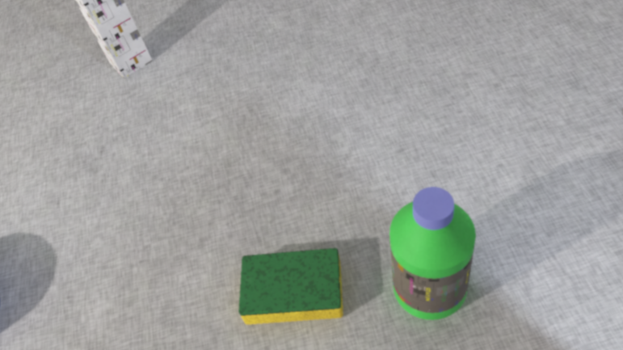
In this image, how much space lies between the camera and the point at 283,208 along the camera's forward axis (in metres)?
0.61

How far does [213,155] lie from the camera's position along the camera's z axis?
2.206 feet

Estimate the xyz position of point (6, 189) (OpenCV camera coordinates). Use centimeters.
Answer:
(-35.9, 1.7, 68.7)

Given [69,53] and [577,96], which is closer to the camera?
[577,96]

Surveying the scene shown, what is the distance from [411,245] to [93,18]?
1.592ft

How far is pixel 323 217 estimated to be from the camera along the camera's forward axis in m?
0.60

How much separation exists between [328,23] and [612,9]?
0.35 m

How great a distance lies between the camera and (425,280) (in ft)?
1.51

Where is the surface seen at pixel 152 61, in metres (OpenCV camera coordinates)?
(-0.214, -0.153, 0.788)

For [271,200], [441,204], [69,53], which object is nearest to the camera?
[441,204]

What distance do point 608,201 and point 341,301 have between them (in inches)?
10.89

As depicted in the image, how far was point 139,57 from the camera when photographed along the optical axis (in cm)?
77.2

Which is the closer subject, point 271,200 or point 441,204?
point 441,204

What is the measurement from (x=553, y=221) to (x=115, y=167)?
1.572 feet

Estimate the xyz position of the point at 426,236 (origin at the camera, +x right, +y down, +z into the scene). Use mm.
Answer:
(86, 46, 439)

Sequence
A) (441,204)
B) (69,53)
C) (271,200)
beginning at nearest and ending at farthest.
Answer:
(441,204)
(271,200)
(69,53)

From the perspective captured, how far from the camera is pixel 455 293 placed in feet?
1.60

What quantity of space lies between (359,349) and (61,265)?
325 millimetres

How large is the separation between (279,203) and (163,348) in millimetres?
184

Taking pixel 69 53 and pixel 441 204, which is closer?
pixel 441 204

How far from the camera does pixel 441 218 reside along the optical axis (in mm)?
423

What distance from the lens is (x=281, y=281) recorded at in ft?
1.75

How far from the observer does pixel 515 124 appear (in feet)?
2.09
